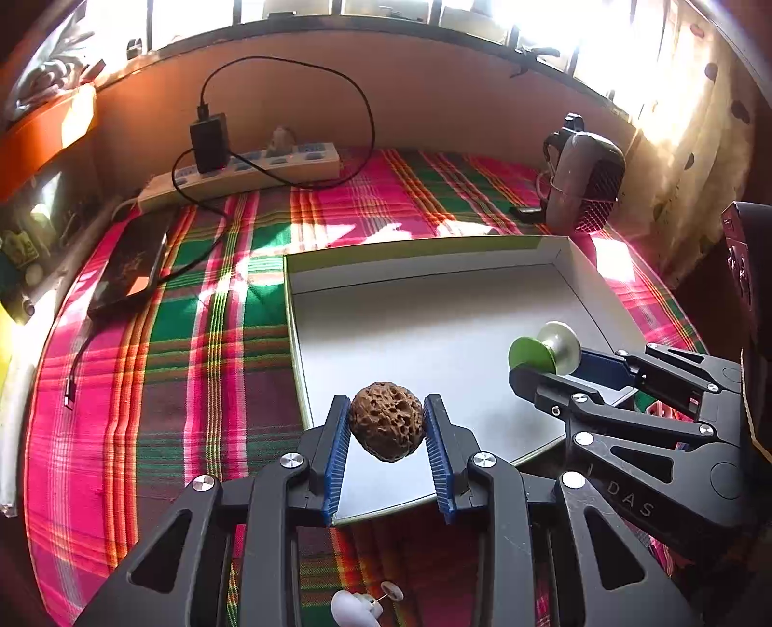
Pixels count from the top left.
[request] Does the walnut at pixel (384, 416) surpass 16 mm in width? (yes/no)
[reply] Yes.
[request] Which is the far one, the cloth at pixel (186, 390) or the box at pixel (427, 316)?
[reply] The box.
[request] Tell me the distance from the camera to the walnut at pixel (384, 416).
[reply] 100 mm.
